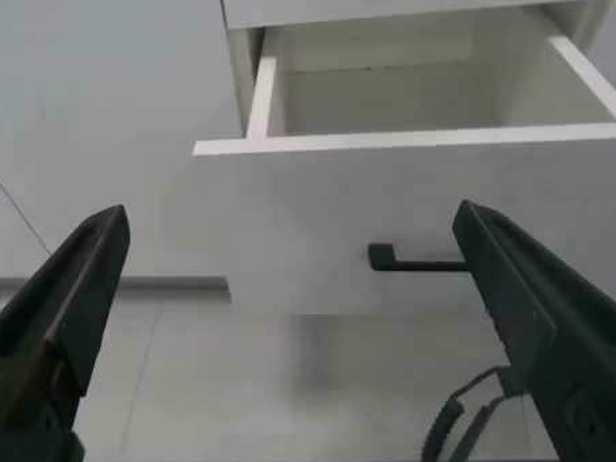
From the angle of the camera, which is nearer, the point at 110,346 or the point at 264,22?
the point at 264,22

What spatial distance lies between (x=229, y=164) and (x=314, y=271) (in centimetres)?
14.0

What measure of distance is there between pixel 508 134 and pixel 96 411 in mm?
754

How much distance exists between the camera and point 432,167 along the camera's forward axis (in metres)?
0.332

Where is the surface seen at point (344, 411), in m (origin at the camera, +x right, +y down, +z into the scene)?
(0.058, 0.297, 0.739)

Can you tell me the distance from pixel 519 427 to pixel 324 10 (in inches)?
26.53

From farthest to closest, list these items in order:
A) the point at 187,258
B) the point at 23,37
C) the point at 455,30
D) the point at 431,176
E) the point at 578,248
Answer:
the point at 187,258 → the point at 455,30 → the point at 23,37 → the point at 578,248 → the point at 431,176

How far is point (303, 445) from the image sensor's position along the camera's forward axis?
0.702 metres

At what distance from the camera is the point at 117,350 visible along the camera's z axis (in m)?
0.812

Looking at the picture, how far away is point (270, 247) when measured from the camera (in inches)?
15.44

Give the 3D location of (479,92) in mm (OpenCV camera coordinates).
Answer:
(229, -186, 630)

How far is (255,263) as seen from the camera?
40.8 cm

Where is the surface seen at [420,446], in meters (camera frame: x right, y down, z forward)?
(0.172, 0.335, 0.705)

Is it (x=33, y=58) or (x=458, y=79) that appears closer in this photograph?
(x=33, y=58)

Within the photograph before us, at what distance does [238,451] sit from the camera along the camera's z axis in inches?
27.31

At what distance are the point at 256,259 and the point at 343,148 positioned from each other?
0.139 metres

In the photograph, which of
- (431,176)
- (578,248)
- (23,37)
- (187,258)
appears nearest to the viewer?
(431,176)

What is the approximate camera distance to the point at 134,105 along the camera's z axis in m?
0.541

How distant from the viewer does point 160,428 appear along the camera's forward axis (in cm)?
71.6

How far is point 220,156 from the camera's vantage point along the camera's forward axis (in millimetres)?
321

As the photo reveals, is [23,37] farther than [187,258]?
No

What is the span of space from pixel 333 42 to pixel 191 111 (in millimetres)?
254

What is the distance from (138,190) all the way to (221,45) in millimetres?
263
